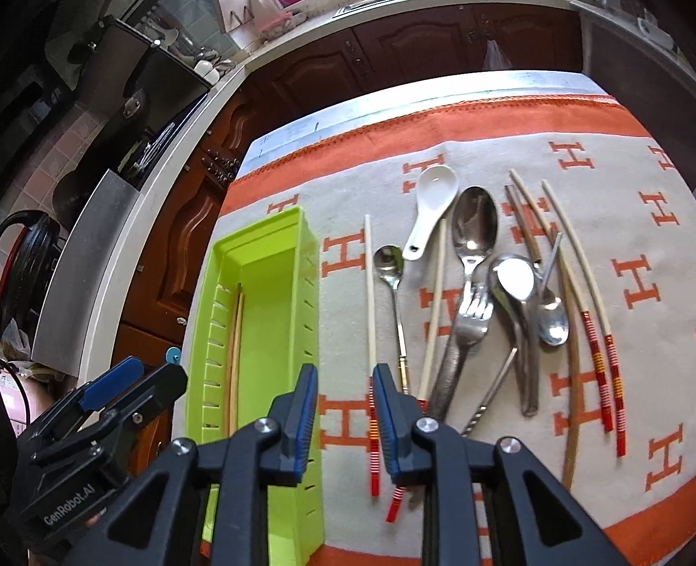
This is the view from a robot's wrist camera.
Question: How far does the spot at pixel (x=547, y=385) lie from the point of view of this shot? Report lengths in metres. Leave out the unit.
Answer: 0.144

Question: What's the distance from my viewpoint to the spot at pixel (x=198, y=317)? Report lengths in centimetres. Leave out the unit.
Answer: 23.9

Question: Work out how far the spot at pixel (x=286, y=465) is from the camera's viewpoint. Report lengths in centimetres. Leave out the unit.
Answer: 6.4

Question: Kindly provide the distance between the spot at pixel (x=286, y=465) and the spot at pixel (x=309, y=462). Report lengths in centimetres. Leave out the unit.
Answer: 12.9

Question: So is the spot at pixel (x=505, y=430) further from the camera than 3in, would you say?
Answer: Yes

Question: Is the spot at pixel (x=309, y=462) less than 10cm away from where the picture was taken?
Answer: No

